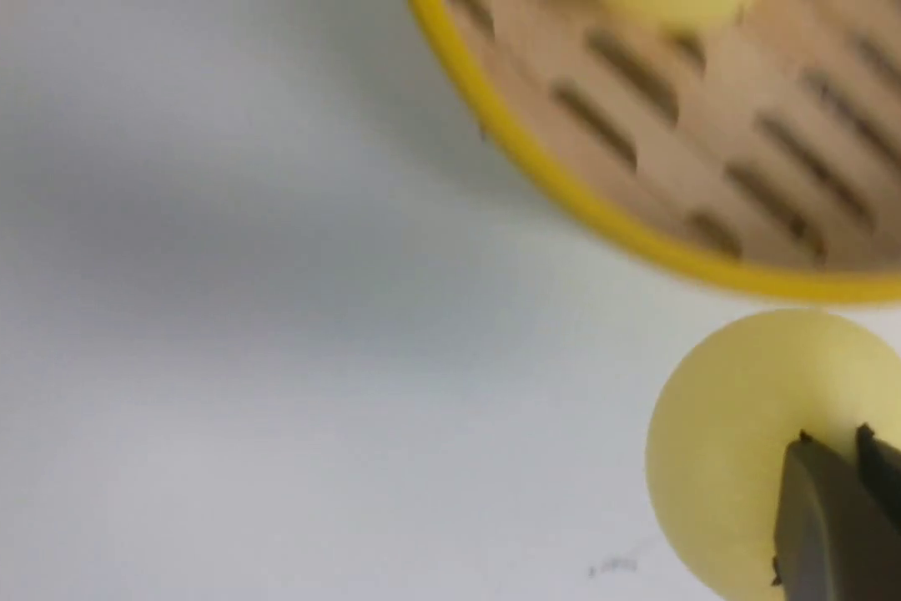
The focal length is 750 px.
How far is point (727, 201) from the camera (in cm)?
20.6
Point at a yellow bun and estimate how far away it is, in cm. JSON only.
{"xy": [793, 372], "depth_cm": 12.6}
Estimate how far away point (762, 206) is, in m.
0.205
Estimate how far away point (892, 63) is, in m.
0.190
